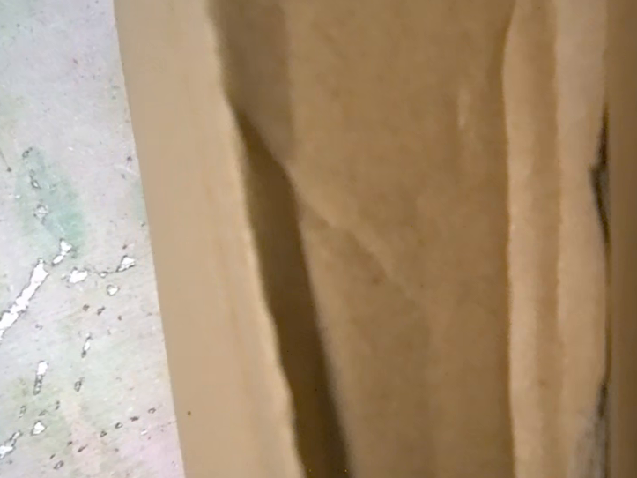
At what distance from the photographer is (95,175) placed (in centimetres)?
22.5

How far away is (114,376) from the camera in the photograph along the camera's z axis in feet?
0.745

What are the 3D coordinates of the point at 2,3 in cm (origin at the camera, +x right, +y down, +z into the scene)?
(-9.7, -6.9, 22.4)

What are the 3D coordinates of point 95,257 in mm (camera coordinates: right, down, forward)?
(-73, 7, 226)

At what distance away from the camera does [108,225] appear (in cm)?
22.5

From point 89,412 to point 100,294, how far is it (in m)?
0.039

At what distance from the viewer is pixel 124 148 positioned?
225 millimetres

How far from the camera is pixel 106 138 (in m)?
0.225

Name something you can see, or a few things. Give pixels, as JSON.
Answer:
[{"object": "cardboard", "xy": [406, 195]}]

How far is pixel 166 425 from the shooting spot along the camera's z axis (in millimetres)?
228

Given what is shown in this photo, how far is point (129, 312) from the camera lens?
22.6cm

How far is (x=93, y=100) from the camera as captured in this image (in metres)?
0.224

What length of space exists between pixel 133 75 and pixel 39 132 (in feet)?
0.117
